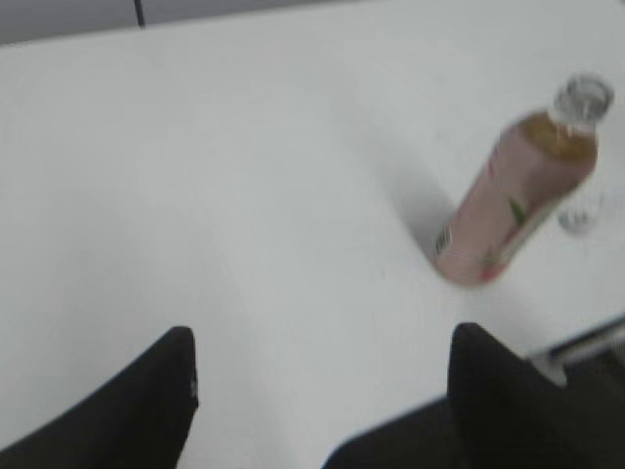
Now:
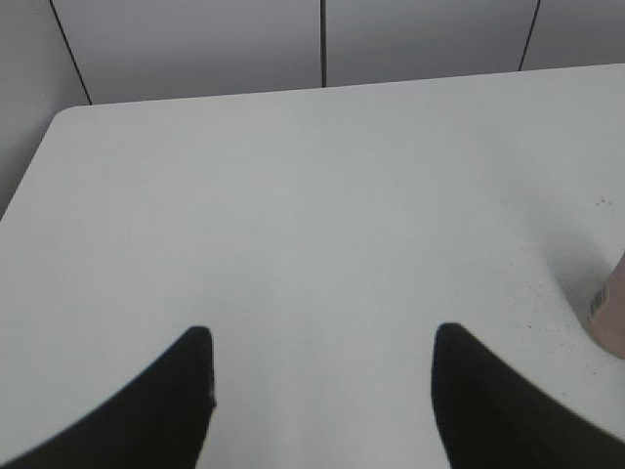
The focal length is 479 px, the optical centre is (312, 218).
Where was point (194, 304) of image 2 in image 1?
[4, 334]
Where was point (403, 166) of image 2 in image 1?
[238, 110]
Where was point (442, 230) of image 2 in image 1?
[289, 183]
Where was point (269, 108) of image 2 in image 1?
[61, 48]
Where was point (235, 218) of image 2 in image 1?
[40, 207]
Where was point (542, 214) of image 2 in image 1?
[384, 149]
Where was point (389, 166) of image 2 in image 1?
[222, 112]
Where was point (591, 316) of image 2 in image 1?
[437, 254]
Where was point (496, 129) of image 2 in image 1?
[331, 54]
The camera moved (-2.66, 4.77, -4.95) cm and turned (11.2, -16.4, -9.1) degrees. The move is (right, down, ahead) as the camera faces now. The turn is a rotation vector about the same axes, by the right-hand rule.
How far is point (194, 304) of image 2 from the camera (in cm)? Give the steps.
In image 1: (4, 334)
Lens distortion: small
Without the rotation = (4, 334) rotated by (-11.2, 16.4, 9.1) degrees = (141, 379)
Disparity in y = 379 - 304 = 75 px
Pixels from centre = 379 - 218 = 161 px
Depth = (focal length * move down - pixels from centre * move ahead) / disparity = (479 * 4.77 - 161 * (-4.95)) / 75 = (2284.83 - (-796.95)) / 75 = 3081.78 / 75 = 41.1 cm
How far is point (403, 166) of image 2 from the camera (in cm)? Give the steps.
In image 1: (238, 110)
Lens distortion: small
Without the rotation = (238, 110) rotated by (-11.2, 16.4, 9.1) degrees = (386, 206)
Disparity in y = 206 - 166 = 40 px
Pixels from centre = 206 - 218 = -12 px
Depth = (focal length * move down - pixels from centre * move ahead) / disparity = (479 * 4.77 - (-12) * (-4.95)) / 40 = (2284.83 - 59.4) / 40 = 2225.43 / 40 = 55.6 cm
